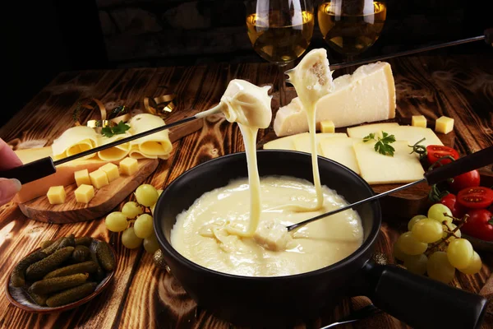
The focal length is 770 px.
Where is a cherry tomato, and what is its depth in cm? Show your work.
Pixel: (440, 154)
Endpoints: (426, 153), (458, 155)
Span in pixels = sqrt((458 - 426)^2 + (155 - 153)^2) = 32 px
Physical span ≈ 3.6 cm
Distance = focal length * physical span / span in pixels = 770 * 3.6 / 32 = 86.6 cm
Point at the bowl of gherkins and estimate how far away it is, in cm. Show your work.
Pixel: (61, 275)
Endpoints: (6, 295), (115, 254)
Span in pixels = sqrt((115 - 6)^2 + (295 - 254)^2) = 116 px
Physical span ≈ 11.2 cm
Distance = focal length * physical span / span in pixels = 770 * 11.2 / 116 = 74.3 cm
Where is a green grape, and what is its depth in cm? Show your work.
Pixel: (440, 267)
Endpoints: (432, 254), (449, 282)
Span in pixels = sqrt((449 - 432)^2 + (282 - 254)^2) = 33 px
Physical span ≈ 3.1 cm
Distance = focal length * physical span / span in pixels = 770 * 3.1 / 33 = 72.3 cm
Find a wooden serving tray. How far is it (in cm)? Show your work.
Pixel: (94, 205)
Endpoints: (30, 218), (157, 165)
Span in pixels = sqrt((157 - 30)^2 + (218 - 165)^2) = 138 px
Physical span ≈ 15.7 cm
Distance = focal length * physical span / span in pixels = 770 * 15.7 / 138 = 87.6 cm
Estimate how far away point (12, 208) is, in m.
0.914
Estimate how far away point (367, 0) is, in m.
0.990
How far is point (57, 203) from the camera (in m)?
0.887
